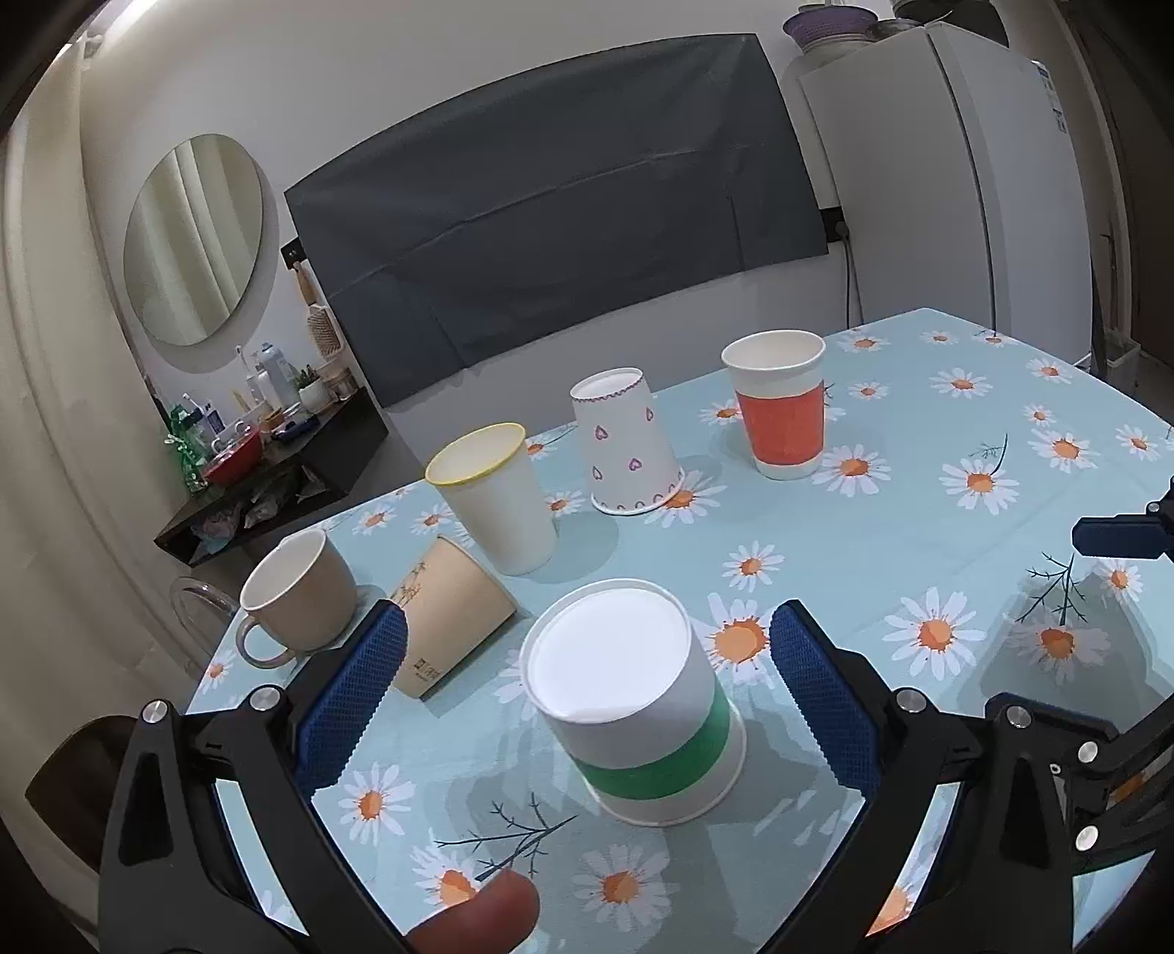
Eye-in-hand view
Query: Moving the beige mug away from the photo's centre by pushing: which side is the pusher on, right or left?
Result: right
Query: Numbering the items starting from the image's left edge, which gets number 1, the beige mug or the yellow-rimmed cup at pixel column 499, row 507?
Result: the beige mug
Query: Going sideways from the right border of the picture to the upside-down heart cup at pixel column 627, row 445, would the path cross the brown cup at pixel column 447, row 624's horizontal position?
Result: no
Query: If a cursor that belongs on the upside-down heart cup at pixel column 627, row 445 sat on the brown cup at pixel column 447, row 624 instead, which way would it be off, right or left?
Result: left
